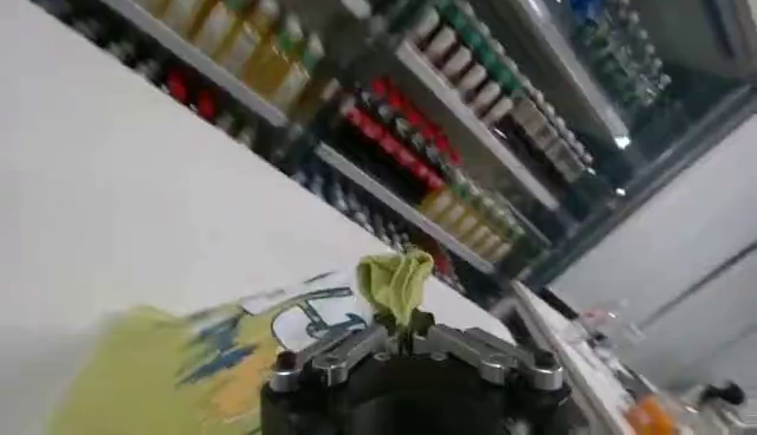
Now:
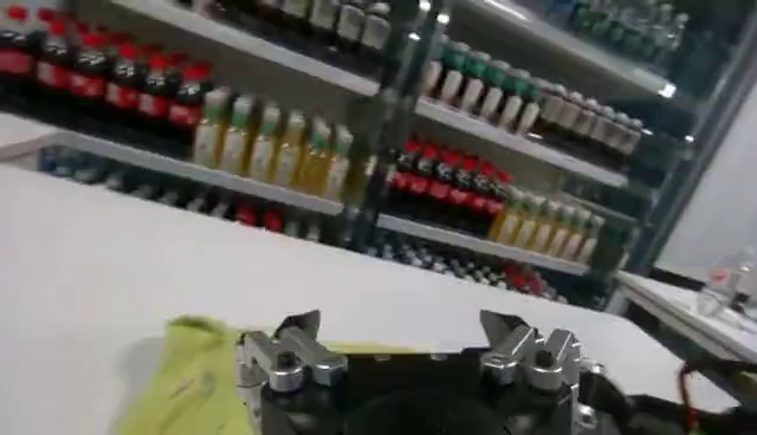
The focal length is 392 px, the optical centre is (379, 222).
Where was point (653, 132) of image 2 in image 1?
[596, 173]
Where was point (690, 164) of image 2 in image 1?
[611, 213]
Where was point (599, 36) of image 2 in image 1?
[592, 61]
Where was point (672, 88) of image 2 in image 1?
[628, 139]
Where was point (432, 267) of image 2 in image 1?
[354, 215]
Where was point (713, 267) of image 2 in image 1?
[590, 305]
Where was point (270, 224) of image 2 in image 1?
[202, 105]
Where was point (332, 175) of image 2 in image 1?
[288, 83]
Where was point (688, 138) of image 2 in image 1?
[620, 191]
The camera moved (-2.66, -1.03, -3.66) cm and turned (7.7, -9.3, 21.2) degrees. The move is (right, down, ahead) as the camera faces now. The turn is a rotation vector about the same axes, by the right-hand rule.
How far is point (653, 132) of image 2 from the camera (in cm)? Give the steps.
In image 1: (596, 173)
Lens distortion: small
With the camera's turn undone = (596, 173) rotated by (-7.7, 9.3, -21.2) degrees = (654, 129)
Disparity in y = 129 − 132 = -3 px, too small to triangulate
Depth ≈ 138.7 cm
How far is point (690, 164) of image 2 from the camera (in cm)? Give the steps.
In image 1: (611, 213)
Lens distortion: small
With the camera's turn undone = (611, 213) rotated by (-7.7, 9.3, -21.2) degrees = (691, 162)
Disparity in y = 162 − 164 = -2 px, too small to triangulate
Depth ≈ 231.7 cm
